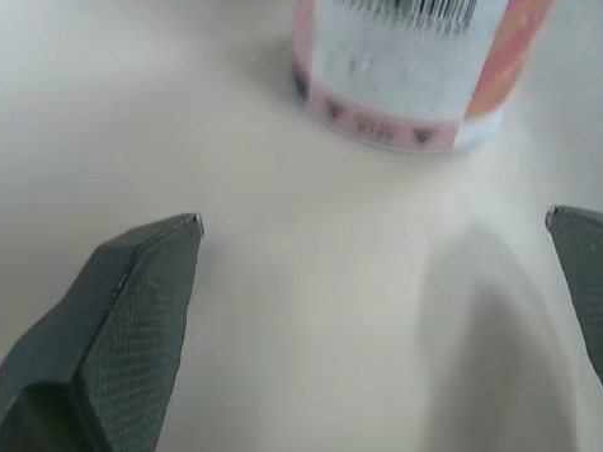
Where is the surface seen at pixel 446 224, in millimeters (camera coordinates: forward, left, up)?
(116, -34, 0)

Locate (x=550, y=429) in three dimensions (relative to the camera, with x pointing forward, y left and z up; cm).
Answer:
(8.9, -4.6, -3.7)

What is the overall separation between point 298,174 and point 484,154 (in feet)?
0.166

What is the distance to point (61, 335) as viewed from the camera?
6.2 cm

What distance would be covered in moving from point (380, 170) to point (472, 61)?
0.111 feet

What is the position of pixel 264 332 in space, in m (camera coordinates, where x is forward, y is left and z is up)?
(0.097, 0.007, -0.020)

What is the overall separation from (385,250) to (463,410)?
3.7cm

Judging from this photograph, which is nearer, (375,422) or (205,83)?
(375,422)

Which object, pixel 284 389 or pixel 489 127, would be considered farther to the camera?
pixel 489 127

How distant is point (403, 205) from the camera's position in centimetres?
11.9

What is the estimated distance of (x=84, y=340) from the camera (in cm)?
6.1

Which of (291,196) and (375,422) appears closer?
(375,422)

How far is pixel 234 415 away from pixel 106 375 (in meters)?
0.030

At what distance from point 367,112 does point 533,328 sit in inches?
2.58

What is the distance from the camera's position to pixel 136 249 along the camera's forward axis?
0.075 meters

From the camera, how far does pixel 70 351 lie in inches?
2.38

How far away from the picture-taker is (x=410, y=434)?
88 mm

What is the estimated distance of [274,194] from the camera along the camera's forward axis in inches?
4.71

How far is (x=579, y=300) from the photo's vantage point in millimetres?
87

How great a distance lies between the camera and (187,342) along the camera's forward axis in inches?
3.69

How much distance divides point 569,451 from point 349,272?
0.053m
